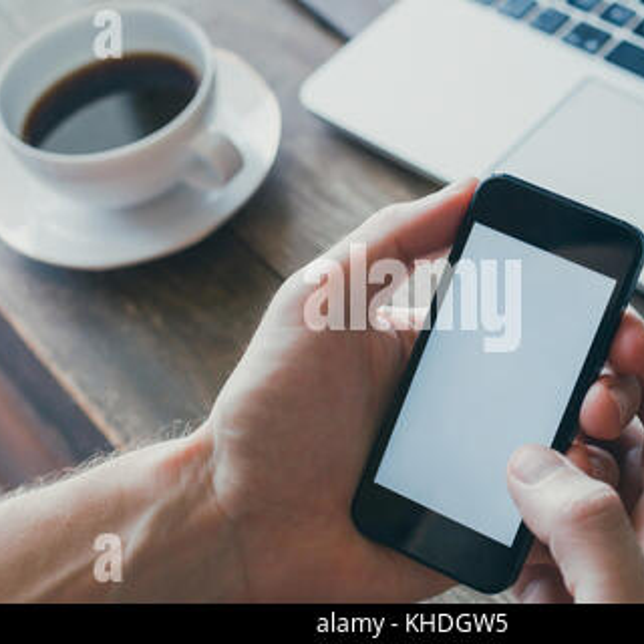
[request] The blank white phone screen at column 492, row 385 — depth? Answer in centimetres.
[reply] Depth: 45.3 centimetres.
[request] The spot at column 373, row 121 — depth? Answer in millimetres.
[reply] Its depth is about 536 millimetres.
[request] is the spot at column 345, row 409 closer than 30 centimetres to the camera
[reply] no
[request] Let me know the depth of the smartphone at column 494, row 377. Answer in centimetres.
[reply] Close to 45.3 centimetres.
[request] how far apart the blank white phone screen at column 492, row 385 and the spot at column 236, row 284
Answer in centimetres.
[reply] About 11.9 centimetres apart.
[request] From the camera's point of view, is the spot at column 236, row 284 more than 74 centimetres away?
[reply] no
